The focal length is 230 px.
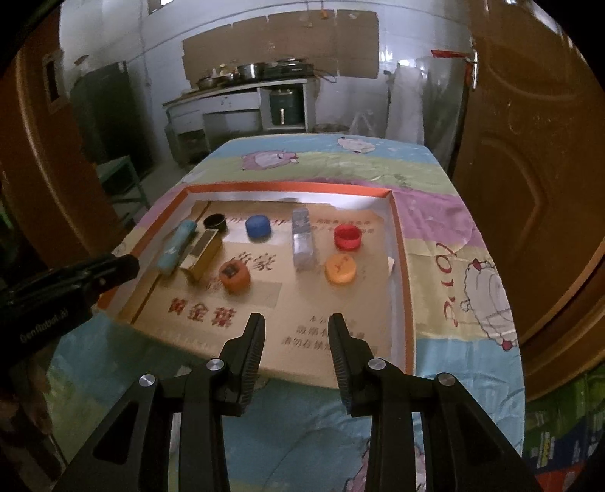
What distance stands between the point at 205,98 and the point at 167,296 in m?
1.766

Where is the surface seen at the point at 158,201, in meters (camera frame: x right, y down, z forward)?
(-0.259, -0.108, 0.368)

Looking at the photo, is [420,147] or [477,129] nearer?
[420,147]

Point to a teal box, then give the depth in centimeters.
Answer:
(177, 247), 25.3 centimeters

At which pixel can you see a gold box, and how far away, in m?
(202, 254), 0.233 m

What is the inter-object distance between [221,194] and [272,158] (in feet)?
0.563

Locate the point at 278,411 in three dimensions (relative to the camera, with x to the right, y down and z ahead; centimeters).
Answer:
(-1.5, 11.2, 14.4)

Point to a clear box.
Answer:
(303, 240)

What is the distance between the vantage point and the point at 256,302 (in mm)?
211

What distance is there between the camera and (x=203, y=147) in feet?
5.745

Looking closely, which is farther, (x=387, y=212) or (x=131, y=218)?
(x=131, y=218)

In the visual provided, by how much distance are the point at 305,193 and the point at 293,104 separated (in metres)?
1.528

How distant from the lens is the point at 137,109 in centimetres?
176.7

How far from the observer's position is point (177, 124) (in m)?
1.549

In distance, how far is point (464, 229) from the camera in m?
0.264

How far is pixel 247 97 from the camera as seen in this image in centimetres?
132.4

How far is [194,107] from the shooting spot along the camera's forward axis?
55.65 inches

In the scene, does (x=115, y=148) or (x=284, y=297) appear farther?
(x=115, y=148)

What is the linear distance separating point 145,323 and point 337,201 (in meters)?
0.270

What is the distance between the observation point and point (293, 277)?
0.739 ft
